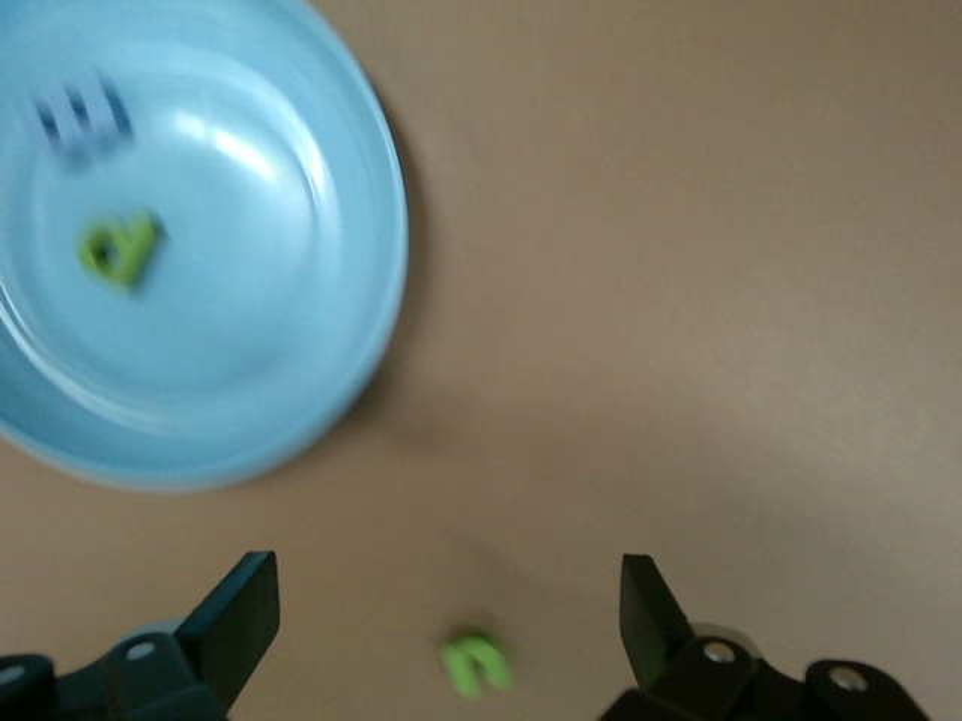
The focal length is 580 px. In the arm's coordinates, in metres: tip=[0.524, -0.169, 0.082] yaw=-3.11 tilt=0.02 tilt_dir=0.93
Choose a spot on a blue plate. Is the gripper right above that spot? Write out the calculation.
Blue plate: pixel (221, 120)
Spot straight below the gripper: (465, 489)
Error right in the picture ≈ -0.092 m
Error up in the picture ≈ 0.154 m
Picture right, in the arm's axes = (cos(yaw), sin(yaw)) = (cos(-3.11), sin(-3.11)) = (-1.000, -0.032)
Picture up, in the arm's axes = (-sin(yaw), cos(yaw)) = (0.032, -1.000)
Move = error right * picture right + error up * picture up = -0.092 * (-1.000, -0.032) + 0.154 * (0.032, -1.000) = (0.097, -0.151) m
New position = tip + move = (0.524, -0.169) + (0.097, -0.151) = (0.621, -0.320) m
Length of the move = sqrt(0.097^2 + (-0.151)^2) = 0.179 m
Lined up (within 0.02 m)? 0.179 >= 0.02, so no
